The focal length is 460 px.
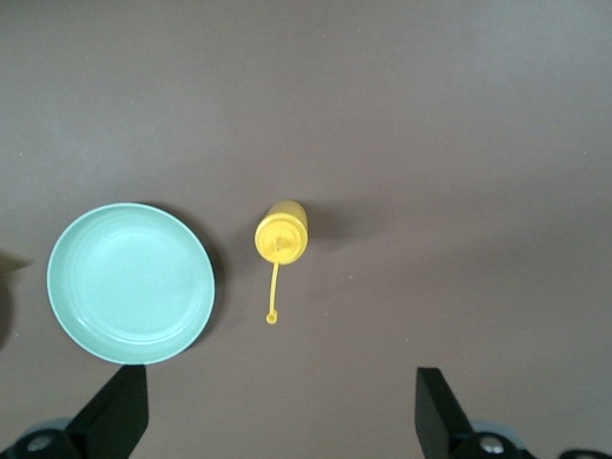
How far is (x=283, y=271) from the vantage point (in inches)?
22.37

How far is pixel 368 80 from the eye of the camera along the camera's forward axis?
0.529 m

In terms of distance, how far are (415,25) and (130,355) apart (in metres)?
0.523

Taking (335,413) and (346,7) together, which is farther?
(335,413)

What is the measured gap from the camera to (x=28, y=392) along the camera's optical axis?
599 mm

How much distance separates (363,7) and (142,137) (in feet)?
0.989

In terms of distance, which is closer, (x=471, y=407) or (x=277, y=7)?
(x=277, y=7)

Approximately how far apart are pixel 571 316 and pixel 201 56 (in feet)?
1.833

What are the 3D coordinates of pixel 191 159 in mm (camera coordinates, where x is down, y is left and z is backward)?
(-84, 137, -546)

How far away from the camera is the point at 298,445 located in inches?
23.92

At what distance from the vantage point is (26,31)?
524mm

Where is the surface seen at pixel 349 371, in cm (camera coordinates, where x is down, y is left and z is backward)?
(18.1, -5.6, -58.9)

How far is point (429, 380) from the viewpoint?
0.450 ft

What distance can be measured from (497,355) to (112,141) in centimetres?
54.7

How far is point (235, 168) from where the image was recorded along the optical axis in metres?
0.548

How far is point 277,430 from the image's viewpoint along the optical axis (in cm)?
60.4

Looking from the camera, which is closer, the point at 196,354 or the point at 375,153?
the point at 375,153

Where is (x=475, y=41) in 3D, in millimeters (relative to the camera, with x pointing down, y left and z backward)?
(-220, -199, -520)

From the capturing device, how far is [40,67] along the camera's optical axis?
53.0 centimetres

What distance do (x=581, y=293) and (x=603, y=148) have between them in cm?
18.2

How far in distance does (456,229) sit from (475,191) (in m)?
0.051
